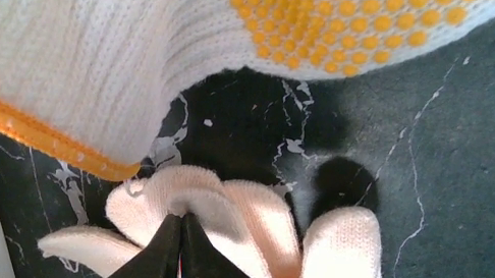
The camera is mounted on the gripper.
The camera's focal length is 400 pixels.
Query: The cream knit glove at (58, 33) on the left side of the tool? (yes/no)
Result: yes
